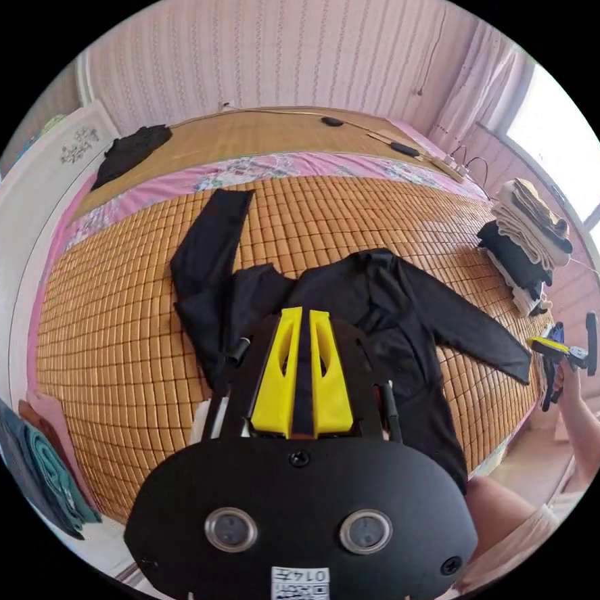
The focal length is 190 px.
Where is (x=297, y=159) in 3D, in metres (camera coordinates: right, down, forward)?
(-0.011, -0.500, 0.573)

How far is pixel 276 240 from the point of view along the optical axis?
1.336 ft

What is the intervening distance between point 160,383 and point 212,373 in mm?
114

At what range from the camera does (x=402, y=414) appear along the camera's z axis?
26.0cm

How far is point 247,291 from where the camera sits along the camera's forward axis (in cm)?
34.6

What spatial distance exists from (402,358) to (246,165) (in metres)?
0.72

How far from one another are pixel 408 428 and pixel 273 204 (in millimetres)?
575

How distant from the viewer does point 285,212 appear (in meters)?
0.45

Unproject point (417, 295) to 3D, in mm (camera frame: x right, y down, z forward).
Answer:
(250, -12, 363)

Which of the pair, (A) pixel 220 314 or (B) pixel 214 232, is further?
(B) pixel 214 232

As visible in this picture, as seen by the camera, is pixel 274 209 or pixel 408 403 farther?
pixel 274 209

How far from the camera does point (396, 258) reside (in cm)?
39.0

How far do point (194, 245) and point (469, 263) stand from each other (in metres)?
0.76

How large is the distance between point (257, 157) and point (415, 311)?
70.5cm

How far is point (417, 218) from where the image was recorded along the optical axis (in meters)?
0.49

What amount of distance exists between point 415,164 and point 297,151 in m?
0.58

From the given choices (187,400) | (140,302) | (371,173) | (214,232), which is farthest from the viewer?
(371,173)

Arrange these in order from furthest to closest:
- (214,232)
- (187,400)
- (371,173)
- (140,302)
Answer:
(371,173), (214,232), (140,302), (187,400)

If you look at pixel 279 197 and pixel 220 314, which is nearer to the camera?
pixel 220 314

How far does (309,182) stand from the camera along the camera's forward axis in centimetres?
50.9

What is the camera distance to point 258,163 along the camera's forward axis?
55.2 centimetres

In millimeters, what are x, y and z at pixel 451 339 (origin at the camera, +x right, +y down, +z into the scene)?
(323, 82, 322)

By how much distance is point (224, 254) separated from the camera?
0.38 m
